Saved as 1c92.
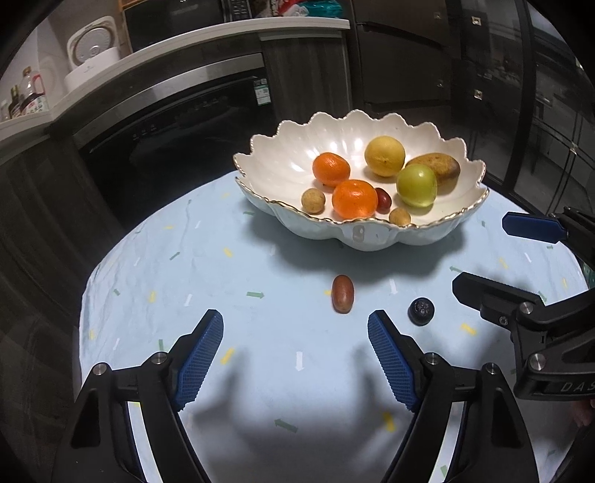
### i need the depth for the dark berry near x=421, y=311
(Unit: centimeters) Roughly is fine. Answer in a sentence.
The z-distance from the camera to the dark berry near x=421, y=311 is 15 cm.

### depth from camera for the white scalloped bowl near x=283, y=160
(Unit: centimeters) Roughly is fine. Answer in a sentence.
In camera coordinates, the white scalloped bowl near x=283, y=160 has a depth of 30 cm.

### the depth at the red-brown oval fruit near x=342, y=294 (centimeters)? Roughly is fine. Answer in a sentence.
The distance from the camera to the red-brown oval fruit near x=342, y=294 is 17 cm.

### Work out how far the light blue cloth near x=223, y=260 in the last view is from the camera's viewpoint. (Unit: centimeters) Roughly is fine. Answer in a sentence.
Measured from the camera, the light blue cloth near x=223, y=260 in the last view is 23 cm away.

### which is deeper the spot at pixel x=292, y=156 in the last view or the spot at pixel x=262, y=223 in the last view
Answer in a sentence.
Of the spot at pixel x=292, y=156 in the last view and the spot at pixel x=262, y=223 in the last view, the more distant from the viewpoint is the spot at pixel x=292, y=156 in the last view.

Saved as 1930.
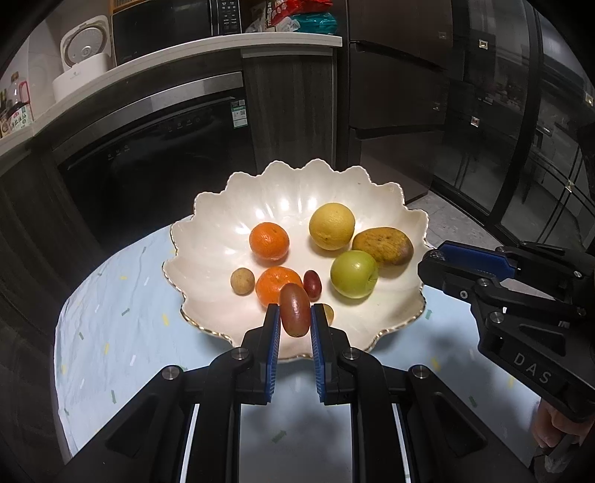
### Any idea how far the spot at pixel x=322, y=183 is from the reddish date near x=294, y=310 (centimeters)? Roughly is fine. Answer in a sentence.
A string stretched from the spot at pixel x=322, y=183 to the reddish date near x=294, y=310 would measure 25 cm.

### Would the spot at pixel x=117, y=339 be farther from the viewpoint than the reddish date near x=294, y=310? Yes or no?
yes

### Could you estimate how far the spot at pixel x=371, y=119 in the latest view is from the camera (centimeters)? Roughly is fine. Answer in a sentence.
The photo places the spot at pixel x=371, y=119 in the latest view at a depth of 70 cm.

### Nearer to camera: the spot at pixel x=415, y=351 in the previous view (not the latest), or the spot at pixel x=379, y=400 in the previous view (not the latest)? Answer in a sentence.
Of the two, the spot at pixel x=415, y=351 in the previous view (not the latest) and the spot at pixel x=379, y=400 in the previous view (not the latest), the one nearest the camera is the spot at pixel x=415, y=351 in the previous view (not the latest).

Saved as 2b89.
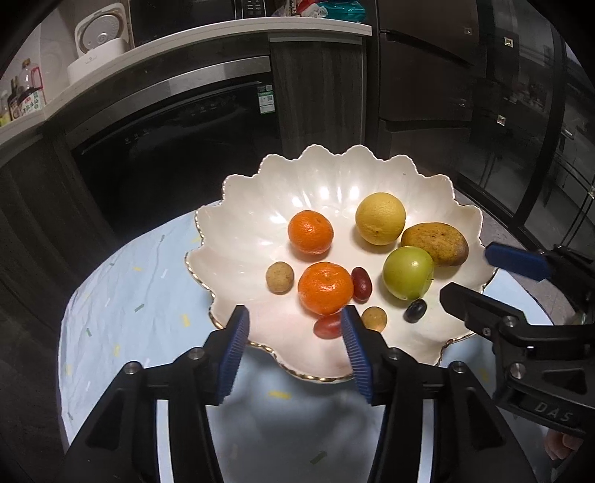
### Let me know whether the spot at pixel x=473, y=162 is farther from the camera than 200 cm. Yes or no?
no

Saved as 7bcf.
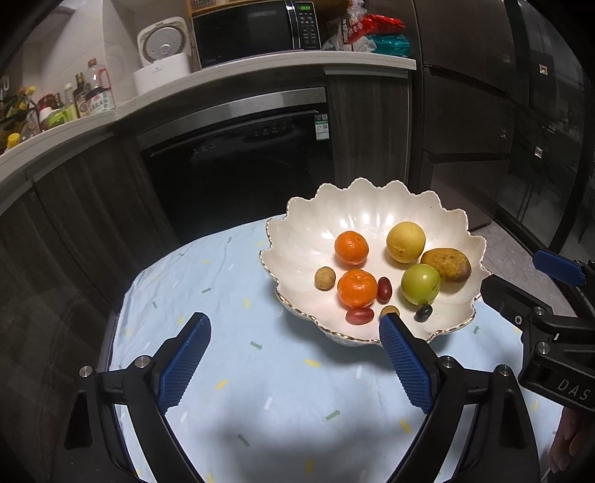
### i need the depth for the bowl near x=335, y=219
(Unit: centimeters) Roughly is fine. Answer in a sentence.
Measured from the camera, the bowl near x=335, y=219 is 36 cm away.

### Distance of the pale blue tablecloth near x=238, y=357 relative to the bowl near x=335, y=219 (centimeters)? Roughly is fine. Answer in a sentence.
The direct distance between the bowl near x=335, y=219 and the pale blue tablecloth near x=238, y=357 works out to 25 cm.

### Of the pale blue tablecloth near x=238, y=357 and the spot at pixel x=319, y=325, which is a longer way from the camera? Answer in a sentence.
Measured from the camera, the farther of the pale blue tablecloth near x=238, y=357 and the spot at pixel x=319, y=325 is the pale blue tablecloth near x=238, y=357.

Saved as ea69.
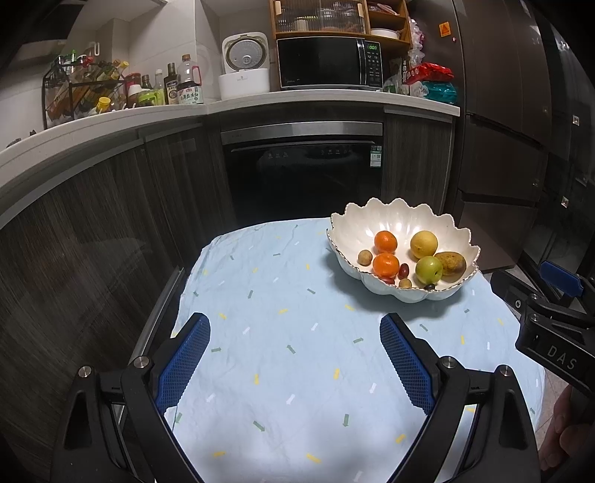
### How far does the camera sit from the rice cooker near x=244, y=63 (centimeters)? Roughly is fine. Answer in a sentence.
The estimated depth of the rice cooker near x=244, y=63 from the camera is 90 cm.

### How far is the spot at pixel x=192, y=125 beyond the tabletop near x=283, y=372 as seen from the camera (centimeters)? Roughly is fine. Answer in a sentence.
Taking the tabletop near x=283, y=372 as the reference, the spot at pixel x=192, y=125 is farther away by 33 cm.

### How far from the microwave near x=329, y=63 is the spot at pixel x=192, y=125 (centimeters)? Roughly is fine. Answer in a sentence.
The distance from the spot at pixel x=192, y=125 to the microwave near x=329, y=63 is 61 cm.

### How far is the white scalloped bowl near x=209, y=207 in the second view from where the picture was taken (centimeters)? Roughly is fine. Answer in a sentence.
The distance from the camera to the white scalloped bowl near x=209, y=207 in the second view comes out to 28 cm.

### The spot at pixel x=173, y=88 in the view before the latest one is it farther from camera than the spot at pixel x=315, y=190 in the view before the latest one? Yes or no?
no

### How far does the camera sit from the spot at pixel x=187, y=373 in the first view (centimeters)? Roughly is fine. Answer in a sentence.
The distance between the lens and the spot at pixel x=187, y=373 in the first view is 7 cm.

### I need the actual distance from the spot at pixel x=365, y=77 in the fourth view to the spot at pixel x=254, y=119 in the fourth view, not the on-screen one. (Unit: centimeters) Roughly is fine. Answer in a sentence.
Measured in 3D, the distance from the spot at pixel x=365, y=77 in the fourth view to the spot at pixel x=254, y=119 in the fourth view is 38 cm.

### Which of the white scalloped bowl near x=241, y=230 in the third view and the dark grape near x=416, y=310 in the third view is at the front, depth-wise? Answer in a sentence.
Of the white scalloped bowl near x=241, y=230 in the third view and the dark grape near x=416, y=310 in the third view, nearest the camera position is the dark grape.

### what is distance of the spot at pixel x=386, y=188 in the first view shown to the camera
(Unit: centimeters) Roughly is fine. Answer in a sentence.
The distance from the camera to the spot at pixel x=386, y=188 in the first view shown comes out to 26 cm.

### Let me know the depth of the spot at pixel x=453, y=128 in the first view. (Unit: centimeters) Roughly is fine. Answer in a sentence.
From the lens, the spot at pixel x=453, y=128 in the first view is about 106 cm away.

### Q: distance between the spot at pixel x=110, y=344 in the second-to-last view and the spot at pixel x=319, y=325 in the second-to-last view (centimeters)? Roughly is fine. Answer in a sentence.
The estimated distance from the spot at pixel x=319, y=325 in the second-to-last view to the spot at pixel x=110, y=344 in the second-to-last view is 43 cm.

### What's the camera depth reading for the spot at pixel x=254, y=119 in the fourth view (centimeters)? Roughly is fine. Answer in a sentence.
The camera depth at the spot at pixel x=254, y=119 in the fourth view is 58 cm.

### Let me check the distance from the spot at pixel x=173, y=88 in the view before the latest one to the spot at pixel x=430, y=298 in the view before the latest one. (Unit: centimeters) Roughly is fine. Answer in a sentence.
The distance separating the spot at pixel x=173, y=88 in the view before the latest one and the spot at pixel x=430, y=298 in the view before the latest one is roughly 71 cm.

